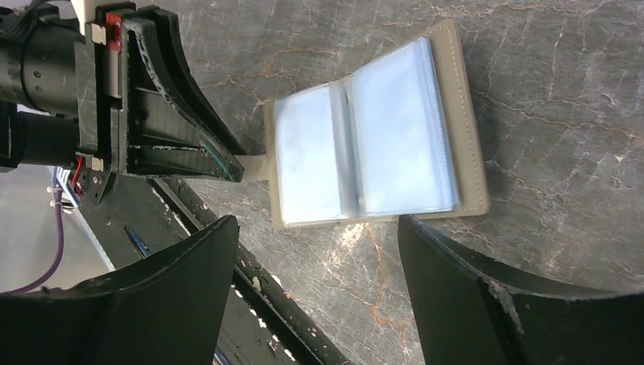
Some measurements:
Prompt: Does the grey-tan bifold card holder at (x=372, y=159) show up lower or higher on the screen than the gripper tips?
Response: Higher

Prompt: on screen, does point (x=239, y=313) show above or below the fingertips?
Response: Below

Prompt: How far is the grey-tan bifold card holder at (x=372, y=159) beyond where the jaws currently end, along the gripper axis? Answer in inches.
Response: 2.4 in

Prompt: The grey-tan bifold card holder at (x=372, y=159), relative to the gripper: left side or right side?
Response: Right

